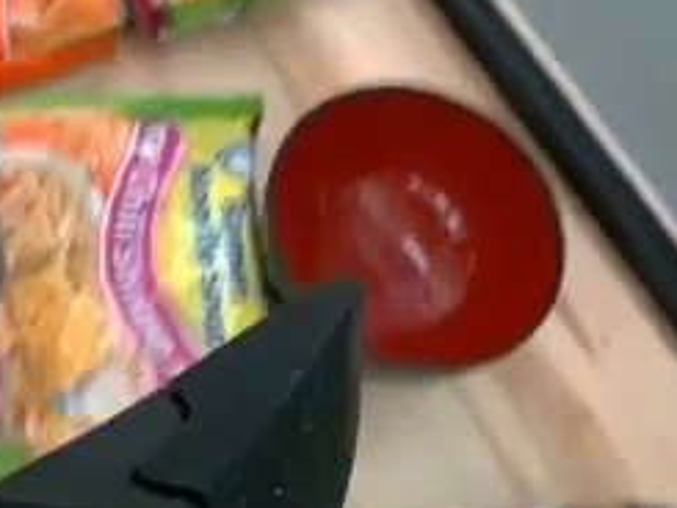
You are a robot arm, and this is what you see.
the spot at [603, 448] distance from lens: 0.38m
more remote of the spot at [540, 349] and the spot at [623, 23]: the spot at [623, 23]
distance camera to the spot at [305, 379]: 0.08m
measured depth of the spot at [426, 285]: 0.35m
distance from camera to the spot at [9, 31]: 0.36m
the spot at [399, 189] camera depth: 0.36m
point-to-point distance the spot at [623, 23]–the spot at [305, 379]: 1.86m
